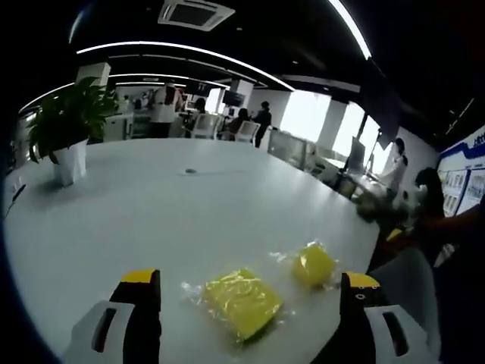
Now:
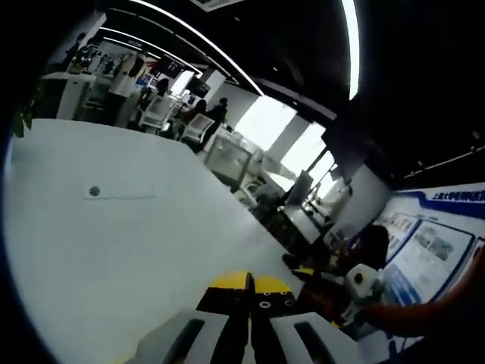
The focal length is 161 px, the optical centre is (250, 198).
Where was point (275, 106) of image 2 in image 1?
[309, 97]
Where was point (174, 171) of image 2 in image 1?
[249, 159]
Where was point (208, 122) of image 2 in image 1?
[255, 126]
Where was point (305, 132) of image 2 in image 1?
[346, 114]
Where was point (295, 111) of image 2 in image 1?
[329, 97]
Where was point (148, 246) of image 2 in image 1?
[251, 199]
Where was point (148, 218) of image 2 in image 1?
[244, 184]
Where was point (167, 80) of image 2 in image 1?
[202, 99]
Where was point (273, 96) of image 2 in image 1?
[304, 88]
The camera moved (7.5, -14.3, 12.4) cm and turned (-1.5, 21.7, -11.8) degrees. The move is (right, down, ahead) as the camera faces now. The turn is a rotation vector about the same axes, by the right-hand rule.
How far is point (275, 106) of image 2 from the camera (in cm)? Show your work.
Match in image 1: (309, 97)
Lens distortion: too large to triangulate
Depth ≈ 465.2 cm
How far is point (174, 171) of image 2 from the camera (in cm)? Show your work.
Match in image 1: (249, 159)
Lens distortion: too large to triangulate
Depth ≈ 68.3 cm
